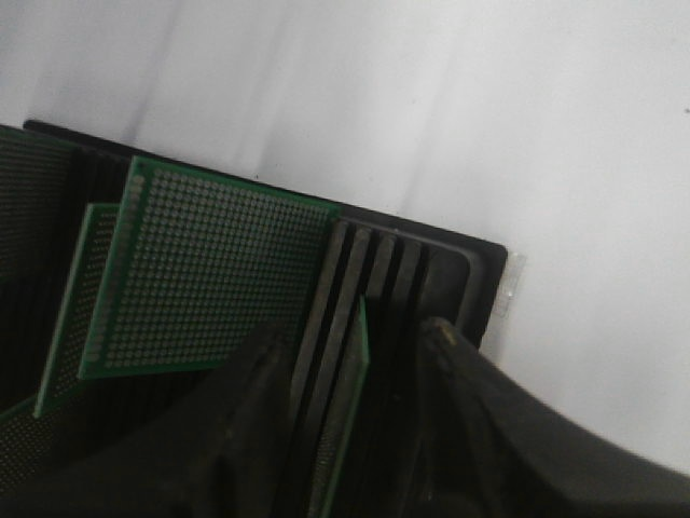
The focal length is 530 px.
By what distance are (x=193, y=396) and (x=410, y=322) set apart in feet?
0.34

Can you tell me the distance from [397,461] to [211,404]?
112 millimetres

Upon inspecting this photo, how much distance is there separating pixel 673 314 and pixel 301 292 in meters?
0.13

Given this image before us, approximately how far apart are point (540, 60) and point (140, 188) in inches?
6.28

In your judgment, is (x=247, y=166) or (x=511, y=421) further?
(x=247, y=166)

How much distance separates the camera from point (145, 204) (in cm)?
14.0

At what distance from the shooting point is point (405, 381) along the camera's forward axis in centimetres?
18.0

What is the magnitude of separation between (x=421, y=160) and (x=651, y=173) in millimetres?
84

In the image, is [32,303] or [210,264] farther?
[32,303]

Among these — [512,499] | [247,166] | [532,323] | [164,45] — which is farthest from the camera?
[164,45]

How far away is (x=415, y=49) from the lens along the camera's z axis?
0.23m

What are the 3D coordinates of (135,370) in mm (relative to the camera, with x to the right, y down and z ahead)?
(-59, 38, 149)

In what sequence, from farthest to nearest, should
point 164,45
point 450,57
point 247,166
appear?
point 164,45, point 247,166, point 450,57

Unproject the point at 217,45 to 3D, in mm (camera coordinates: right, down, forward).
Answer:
(-65, -96, 269)

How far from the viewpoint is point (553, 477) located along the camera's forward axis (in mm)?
61

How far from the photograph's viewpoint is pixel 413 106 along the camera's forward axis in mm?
227

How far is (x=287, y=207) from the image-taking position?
176 millimetres

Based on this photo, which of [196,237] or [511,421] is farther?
[196,237]

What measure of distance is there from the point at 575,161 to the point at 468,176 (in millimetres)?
39

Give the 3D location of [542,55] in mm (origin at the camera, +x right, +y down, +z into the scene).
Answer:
(78, -71, 211)

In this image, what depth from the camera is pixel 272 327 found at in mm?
119

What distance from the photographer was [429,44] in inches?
9.00

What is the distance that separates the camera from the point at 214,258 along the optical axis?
0.16m
